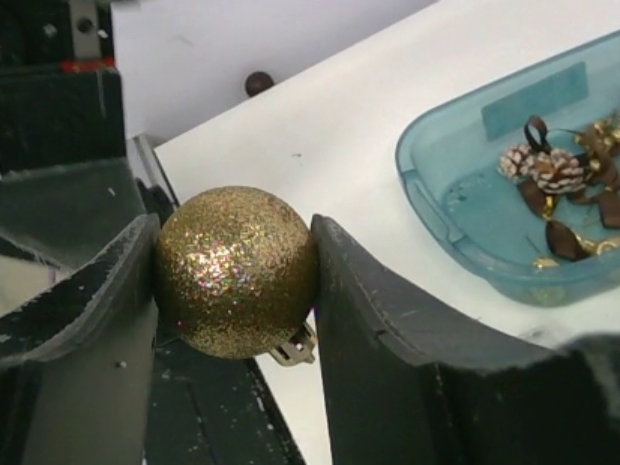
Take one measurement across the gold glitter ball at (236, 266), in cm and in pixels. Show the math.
Real span ≈ 3.6 cm
Endpoints: (236, 188), (236, 357)
Span in pixels = 357 - 188 = 169 px
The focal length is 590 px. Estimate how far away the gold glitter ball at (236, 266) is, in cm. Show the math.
Depth = focal length × real span / span in pixels = 590 × 3.6 / 169 = 12.6 cm
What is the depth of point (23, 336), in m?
0.074
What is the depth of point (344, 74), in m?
0.893
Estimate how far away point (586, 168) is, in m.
0.592
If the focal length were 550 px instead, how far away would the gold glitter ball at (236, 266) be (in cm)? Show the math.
Depth = focal length × real span / span in pixels = 550 × 3.6 / 169 = 11.7 cm
